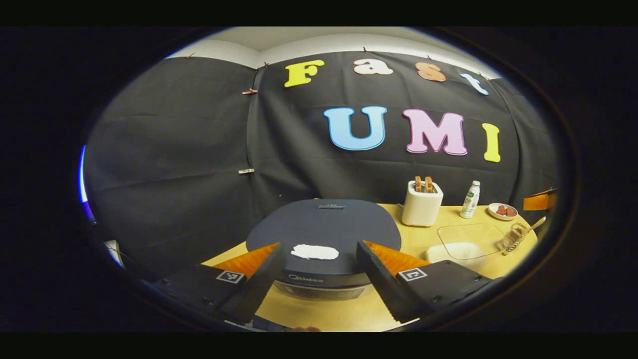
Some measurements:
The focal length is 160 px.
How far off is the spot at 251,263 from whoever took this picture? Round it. 11 centimeters.
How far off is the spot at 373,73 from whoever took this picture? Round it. 63 centimeters.
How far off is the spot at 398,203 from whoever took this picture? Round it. 83 centimeters.
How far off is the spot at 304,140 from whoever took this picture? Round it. 88 centimeters.
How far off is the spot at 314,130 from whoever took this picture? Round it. 85 centimeters.
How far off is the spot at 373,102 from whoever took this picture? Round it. 70 centimeters.
